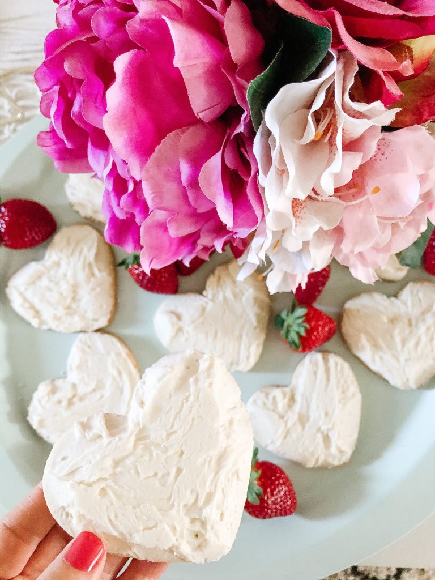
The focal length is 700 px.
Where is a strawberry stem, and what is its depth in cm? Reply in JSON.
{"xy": [254, 481], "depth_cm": 37.0}
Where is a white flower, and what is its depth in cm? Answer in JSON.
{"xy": [308, 168], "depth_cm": 23.6}
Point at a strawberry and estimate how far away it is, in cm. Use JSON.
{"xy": [269, 490], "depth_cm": 37.3}
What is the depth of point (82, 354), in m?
0.396
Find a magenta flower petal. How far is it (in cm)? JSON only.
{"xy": [144, 106], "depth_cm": 23.6}
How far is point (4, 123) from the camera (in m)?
0.423
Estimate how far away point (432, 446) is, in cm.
37.6
